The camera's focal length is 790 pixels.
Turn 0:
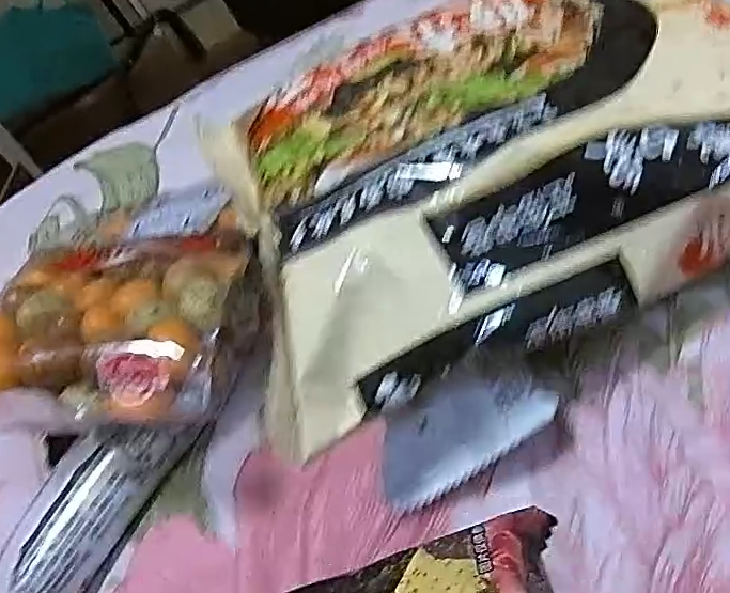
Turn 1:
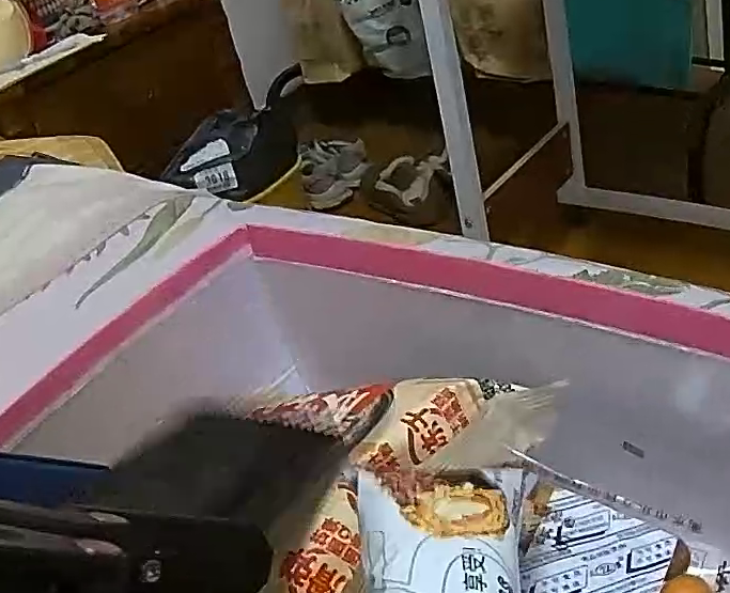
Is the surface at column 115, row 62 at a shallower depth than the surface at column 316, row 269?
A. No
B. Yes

A.

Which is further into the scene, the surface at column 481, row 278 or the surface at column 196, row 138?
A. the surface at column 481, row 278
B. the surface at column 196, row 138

B.

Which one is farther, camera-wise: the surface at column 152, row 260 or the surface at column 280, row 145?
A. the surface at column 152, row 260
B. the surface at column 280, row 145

B.

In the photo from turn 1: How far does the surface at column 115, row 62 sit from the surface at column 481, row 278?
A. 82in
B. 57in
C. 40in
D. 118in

C.

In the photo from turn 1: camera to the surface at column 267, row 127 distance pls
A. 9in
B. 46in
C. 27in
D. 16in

B.

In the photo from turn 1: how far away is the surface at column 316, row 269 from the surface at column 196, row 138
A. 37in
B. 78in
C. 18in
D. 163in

A.

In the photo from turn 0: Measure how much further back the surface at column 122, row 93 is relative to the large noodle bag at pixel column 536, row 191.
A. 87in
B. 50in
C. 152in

B.

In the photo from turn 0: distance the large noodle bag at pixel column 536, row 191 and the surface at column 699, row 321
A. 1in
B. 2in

B.

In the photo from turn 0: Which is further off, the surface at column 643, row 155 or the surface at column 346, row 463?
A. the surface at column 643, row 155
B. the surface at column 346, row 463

B.

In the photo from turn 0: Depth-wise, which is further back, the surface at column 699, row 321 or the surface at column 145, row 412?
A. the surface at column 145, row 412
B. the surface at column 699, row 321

A.

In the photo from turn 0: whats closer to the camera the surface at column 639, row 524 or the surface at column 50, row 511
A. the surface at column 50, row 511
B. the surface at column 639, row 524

B.

